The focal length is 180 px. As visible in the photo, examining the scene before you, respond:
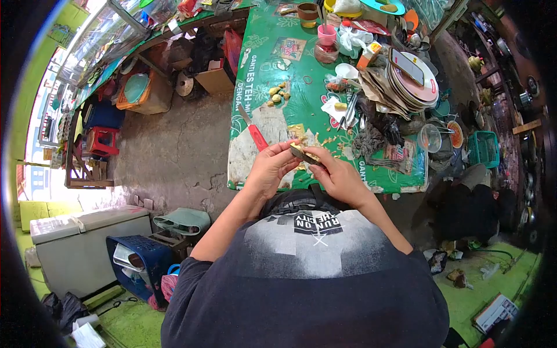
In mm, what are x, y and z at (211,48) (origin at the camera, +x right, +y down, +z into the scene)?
(-544, -936, 1065)

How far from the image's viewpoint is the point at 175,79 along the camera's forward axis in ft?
4.137

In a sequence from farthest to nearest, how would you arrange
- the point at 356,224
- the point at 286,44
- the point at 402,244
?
1. the point at 286,44
2. the point at 402,244
3. the point at 356,224

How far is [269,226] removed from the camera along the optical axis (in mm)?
259

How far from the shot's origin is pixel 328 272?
197 mm

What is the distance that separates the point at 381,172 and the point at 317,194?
0.908 feet

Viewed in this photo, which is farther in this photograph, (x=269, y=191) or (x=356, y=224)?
(x=269, y=191)

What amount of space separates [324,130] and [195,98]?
1.386 metres

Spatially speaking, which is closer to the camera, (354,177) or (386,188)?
(354,177)

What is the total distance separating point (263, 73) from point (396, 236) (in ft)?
2.114

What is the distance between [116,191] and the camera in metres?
1.566

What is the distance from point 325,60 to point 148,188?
6.242 ft

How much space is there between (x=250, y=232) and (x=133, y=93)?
159.2 cm

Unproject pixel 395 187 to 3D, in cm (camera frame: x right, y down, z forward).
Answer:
(38.4, 5.8, 52.0)

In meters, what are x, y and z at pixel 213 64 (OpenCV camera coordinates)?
(-0.501, -0.774, 1.070)

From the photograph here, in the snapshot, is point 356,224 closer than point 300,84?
Yes

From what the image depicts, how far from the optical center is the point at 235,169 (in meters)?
0.569

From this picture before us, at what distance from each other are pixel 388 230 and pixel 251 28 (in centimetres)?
87.8

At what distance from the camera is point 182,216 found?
1267mm

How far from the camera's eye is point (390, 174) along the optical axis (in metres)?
0.522

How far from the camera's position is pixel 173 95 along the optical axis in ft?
4.653

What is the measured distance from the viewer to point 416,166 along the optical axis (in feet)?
1.671

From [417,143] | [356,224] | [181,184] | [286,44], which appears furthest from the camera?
[181,184]
